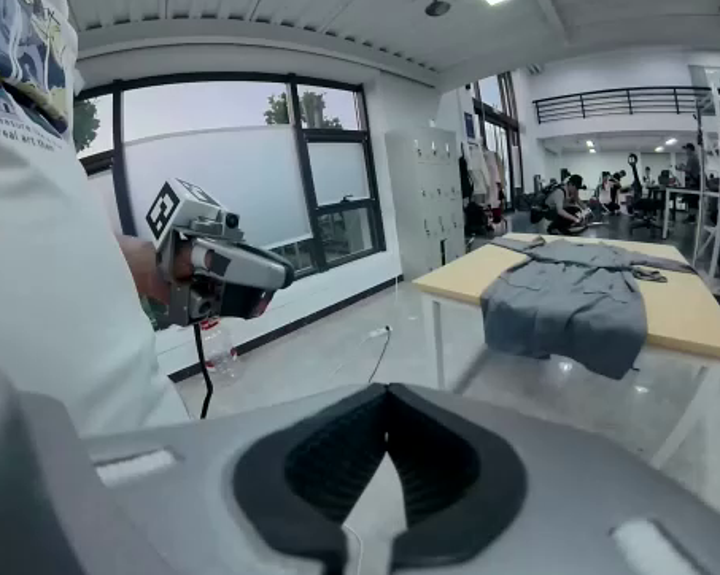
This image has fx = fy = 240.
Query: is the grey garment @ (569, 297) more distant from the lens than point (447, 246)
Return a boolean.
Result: false
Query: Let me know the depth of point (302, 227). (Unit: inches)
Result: 99.7
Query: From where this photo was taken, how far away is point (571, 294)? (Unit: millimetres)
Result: 524
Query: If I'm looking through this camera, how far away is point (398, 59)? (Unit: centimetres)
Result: 224.6
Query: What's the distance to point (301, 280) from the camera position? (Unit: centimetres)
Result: 259.1
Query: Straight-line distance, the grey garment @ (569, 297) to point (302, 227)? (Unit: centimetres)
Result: 244.1
